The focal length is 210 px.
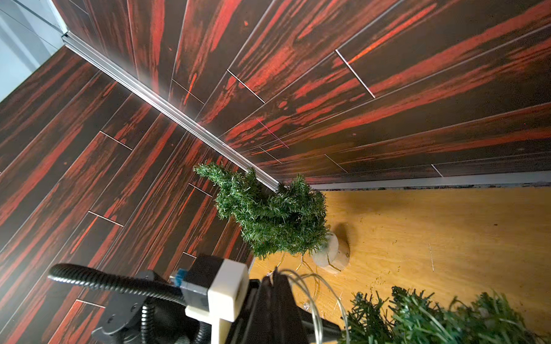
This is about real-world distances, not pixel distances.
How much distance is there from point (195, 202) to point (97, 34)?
23.79 inches

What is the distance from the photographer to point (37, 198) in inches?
24.51

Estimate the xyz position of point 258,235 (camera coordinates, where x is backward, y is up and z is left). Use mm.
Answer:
(-443, -125, 37)

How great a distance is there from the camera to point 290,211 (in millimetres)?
464

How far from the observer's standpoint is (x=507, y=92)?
0.290m

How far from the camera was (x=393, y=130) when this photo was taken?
0.430 m

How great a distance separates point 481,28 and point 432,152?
24.9 cm

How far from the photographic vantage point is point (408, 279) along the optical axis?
17.19 inches

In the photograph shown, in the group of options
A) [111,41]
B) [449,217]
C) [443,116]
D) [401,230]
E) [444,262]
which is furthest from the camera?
[111,41]

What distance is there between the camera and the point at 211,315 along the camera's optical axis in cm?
16.6

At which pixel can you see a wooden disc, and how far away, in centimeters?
(331, 253), 54.7 centimeters

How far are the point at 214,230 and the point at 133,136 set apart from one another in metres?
0.476

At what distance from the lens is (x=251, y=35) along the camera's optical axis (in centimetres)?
36.8

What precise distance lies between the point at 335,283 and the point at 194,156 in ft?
2.281

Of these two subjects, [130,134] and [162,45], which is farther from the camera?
[130,134]

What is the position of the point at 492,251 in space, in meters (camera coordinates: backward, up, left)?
(-0.365, -0.126, -0.370)

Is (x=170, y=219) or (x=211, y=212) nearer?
(x=170, y=219)

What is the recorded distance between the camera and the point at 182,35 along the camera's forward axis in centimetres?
44.0

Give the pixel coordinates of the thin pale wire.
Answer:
(318,324)
